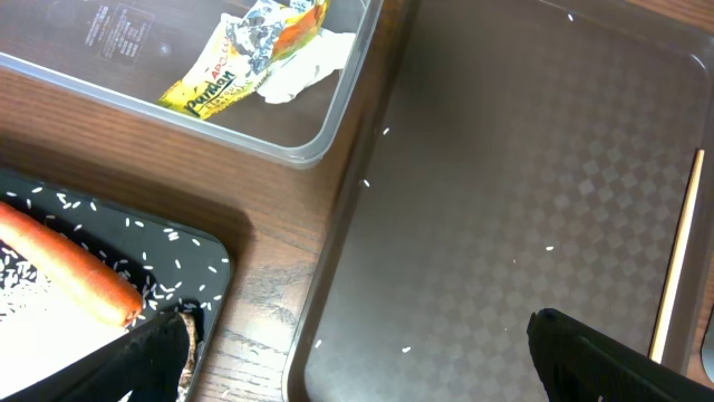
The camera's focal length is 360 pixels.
1. How far is it, along the gripper's heading, from the fingertips to the snack wrapper at pixel 257,39?
Roughly 20.8 centimetres
2. Based on the hand-eye camera, up or down to aim at the snack wrapper at pixel 257,39?
Up
3. How far is the carrot at pixel 73,268 from my fingertips?
Roughly 24.7 centimetres
4. distance left right from fingers to the snack wrapper at pixel 257,39?
7.2 centimetres to the left
